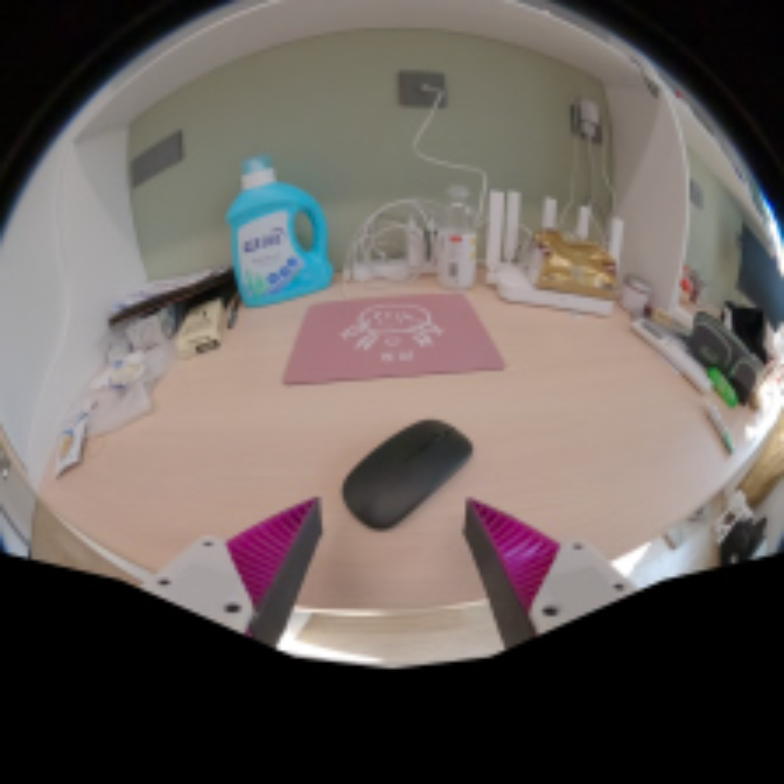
[request] More than 0.1 m wide: is that true of the small black mouse?
[reply] No.
[request] The small black mouse at (397, 477) to the blue bottle at (271, 264), how far? Round it. Tell me briefly.
[reply] Somewhere around 0.43 m.
